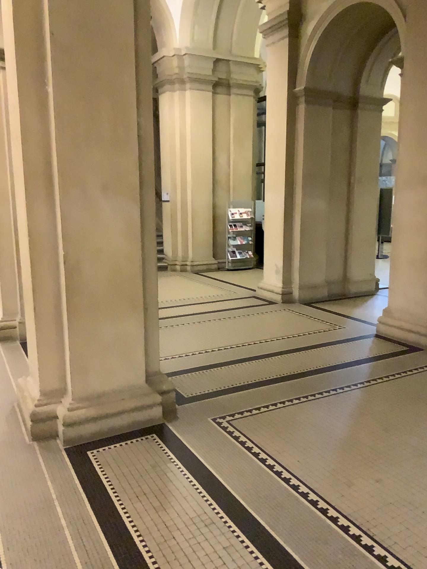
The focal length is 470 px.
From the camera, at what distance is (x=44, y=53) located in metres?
2.99

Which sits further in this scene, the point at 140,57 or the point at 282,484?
the point at 140,57

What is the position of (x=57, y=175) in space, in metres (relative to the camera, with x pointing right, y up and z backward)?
(-1.02, 0.68, -3.13)

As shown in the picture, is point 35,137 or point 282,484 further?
point 35,137

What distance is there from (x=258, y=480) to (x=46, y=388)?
63.7 inches

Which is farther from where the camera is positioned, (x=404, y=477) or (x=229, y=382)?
(x=229, y=382)

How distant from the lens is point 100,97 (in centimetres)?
306

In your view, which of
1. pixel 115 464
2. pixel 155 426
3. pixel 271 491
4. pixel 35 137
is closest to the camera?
pixel 271 491

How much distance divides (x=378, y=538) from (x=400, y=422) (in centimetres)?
128

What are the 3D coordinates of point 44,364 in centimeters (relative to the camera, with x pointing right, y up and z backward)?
(-119, -61, -334)

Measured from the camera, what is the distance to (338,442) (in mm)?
3154

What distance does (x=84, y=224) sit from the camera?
3.13 m

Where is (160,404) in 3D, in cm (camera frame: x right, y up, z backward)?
(-39, -95, -355)

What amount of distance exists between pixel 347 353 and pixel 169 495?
283 cm

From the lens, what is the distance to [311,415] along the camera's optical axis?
356 cm

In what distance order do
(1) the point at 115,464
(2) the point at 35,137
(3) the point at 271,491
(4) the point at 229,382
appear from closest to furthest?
(3) the point at 271,491 < (1) the point at 115,464 < (2) the point at 35,137 < (4) the point at 229,382

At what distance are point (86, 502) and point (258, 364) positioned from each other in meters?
2.39

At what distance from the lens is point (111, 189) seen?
3189 mm

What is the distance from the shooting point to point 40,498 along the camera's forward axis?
260 cm

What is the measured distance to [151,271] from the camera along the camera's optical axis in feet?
11.6

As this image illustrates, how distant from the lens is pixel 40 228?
10.7ft

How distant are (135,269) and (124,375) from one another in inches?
31.1

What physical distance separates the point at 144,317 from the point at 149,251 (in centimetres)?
50
